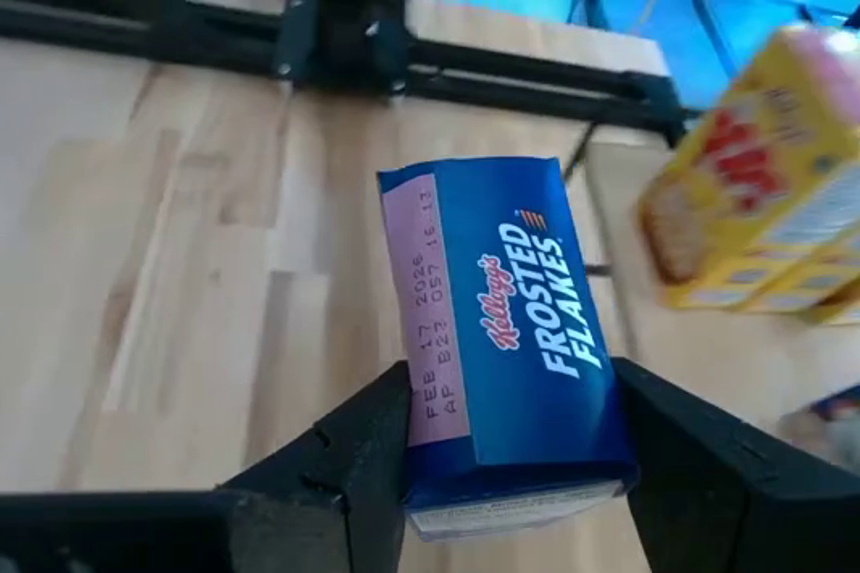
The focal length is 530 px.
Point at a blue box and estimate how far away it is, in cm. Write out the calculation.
Position in the image: (497, 363)
Opposite edges: (407, 352), (603, 332)
Size in pixels = √((603 - 407)² + (352 - 332)²) = 197 px
True size ≈ 3.6 cm
Distance = focal length · true size / size in pixels = 530 · 3.6 / 197 = 9.7 cm
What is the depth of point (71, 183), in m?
0.402
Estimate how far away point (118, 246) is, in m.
0.385
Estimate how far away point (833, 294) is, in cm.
28.5
